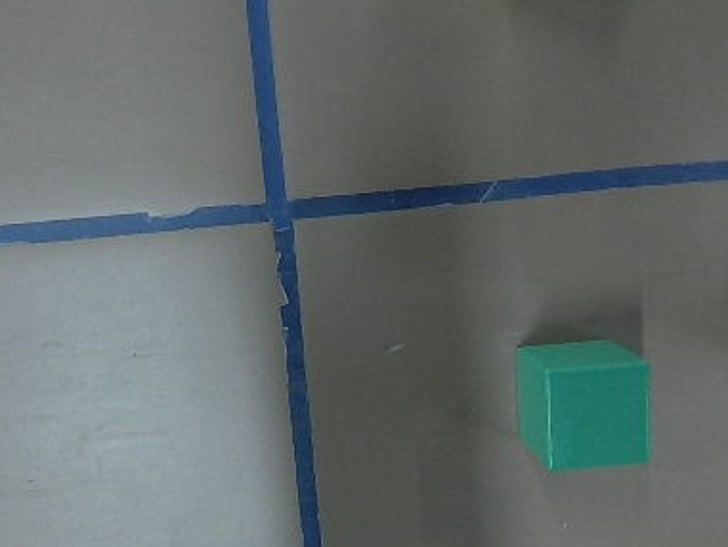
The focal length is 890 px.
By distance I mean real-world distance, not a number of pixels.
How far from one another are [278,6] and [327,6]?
23 millimetres

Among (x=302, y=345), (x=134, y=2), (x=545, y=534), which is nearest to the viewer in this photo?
(x=134, y=2)

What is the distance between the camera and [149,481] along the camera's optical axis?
0.440 m

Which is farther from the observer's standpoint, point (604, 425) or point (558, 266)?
point (558, 266)

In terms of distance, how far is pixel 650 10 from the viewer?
0.437 m

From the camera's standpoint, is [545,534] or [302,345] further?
[545,534]

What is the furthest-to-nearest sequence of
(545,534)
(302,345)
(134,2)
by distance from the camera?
(545,534) → (302,345) → (134,2)

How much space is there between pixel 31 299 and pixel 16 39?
12.1 centimetres

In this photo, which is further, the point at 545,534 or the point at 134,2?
the point at 545,534

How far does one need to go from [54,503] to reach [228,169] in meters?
0.190

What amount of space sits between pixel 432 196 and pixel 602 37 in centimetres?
11.0

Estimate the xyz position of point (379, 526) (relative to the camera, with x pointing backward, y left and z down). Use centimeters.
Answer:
(-45.8, -0.8, 13.2)

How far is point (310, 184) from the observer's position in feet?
1.409

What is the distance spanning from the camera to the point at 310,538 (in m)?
0.454

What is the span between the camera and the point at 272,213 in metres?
0.429

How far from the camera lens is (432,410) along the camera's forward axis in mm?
452

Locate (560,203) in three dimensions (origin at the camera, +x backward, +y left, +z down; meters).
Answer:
(-0.445, -0.097, -0.034)

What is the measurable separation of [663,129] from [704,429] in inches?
6.21

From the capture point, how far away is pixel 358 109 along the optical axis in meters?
0.427

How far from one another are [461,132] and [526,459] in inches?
6.74

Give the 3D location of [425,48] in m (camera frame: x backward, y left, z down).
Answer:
(-0.427, -0.029, -0.106)

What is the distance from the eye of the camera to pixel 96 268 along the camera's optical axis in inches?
16.64

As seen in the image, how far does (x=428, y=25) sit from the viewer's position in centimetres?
42.6
